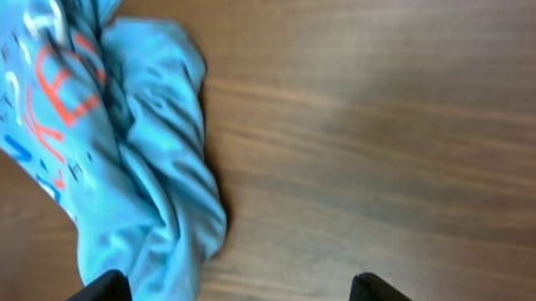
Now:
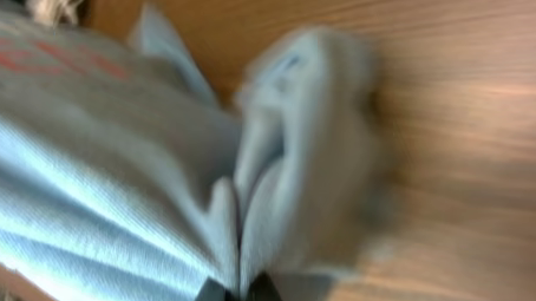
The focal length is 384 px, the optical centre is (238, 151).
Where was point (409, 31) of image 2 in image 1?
[350, 25]
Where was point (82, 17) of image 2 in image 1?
out of view
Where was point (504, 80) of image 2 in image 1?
[455, 96]
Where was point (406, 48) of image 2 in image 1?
[347, 48]
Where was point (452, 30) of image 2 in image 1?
[402, 29]
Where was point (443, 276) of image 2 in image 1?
hidden
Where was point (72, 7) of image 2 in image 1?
out of view
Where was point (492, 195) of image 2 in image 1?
[433, 220]
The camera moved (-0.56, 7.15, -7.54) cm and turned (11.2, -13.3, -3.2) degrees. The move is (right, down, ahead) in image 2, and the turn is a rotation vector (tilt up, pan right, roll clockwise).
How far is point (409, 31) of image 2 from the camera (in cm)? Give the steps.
In image 1: (350, 25)
Lens distortion: small
With the camera's turn undone = (350, 25) rotated by (-11.2, 13.3, 3.2) degrees = (454, 105)
Shift in y = 105 - 31 = 74 px
Pixels from centre = 105 - 151 = -46 px
Depth = (focal length * move down - pixels from centre * move ahead) / shift = (384 * 7.15 - (-46) * (-7.54)) / 74 = (2745.6 - 346.84) / 74 = 2398.76 / 74 = 32.4 cm
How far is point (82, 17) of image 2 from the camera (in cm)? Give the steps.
In image 1: out of view, so can't triangulate
Depth by eye ≈ 56.7 cm
